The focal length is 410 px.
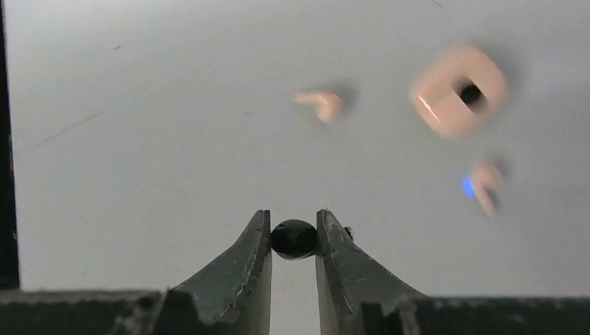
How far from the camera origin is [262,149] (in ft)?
0.914

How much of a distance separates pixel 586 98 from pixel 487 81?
7.3 cm

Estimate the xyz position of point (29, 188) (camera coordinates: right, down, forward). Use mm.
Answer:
(-190, 15, 293)

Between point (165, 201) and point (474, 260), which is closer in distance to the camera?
point (474, 260)

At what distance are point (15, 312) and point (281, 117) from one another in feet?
0.818

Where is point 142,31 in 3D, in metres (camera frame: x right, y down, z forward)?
(-0.107, -0.095, 0.291)

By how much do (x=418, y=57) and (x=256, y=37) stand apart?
0.110 m

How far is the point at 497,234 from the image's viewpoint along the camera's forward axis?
0.859 feet

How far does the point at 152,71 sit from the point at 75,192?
0.100 metres

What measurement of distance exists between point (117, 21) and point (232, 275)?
0.267 meters

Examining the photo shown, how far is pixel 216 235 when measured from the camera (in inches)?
10.98

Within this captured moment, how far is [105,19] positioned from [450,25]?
0.238 metres

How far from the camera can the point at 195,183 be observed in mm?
282

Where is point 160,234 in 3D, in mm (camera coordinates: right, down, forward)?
(-92, 46, 283)

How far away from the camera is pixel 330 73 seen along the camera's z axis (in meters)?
0.277

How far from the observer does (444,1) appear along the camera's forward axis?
0.272m

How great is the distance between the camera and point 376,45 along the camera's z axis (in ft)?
0.901

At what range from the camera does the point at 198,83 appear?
0.285 metres

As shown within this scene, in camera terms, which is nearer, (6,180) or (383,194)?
(383,194)

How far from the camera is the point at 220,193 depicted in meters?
0.280

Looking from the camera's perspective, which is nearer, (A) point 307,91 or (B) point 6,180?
(A) point 307,91
